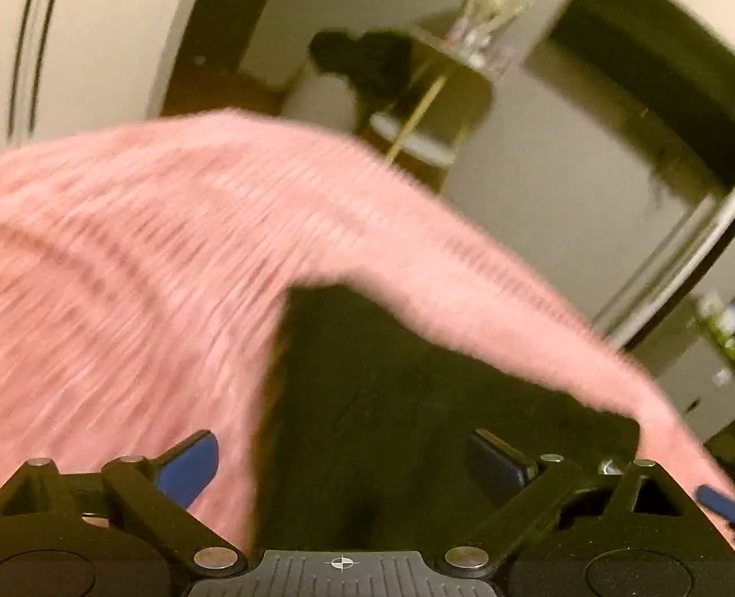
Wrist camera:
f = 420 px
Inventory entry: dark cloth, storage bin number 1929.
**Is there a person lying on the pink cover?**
No, nobody is there.

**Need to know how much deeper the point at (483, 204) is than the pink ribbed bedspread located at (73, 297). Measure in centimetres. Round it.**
It's 169 centimeters farther away.

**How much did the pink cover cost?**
I can't tell its price from the photo.

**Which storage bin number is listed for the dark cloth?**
Bin number 1929

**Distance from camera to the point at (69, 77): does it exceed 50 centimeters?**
yes

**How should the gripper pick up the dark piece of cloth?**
Pinch it gently by an edge or corner and lift it slowly so it doesn't drag the cover beneath.

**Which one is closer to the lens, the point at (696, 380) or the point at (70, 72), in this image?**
The point at (70, 72) is closest.

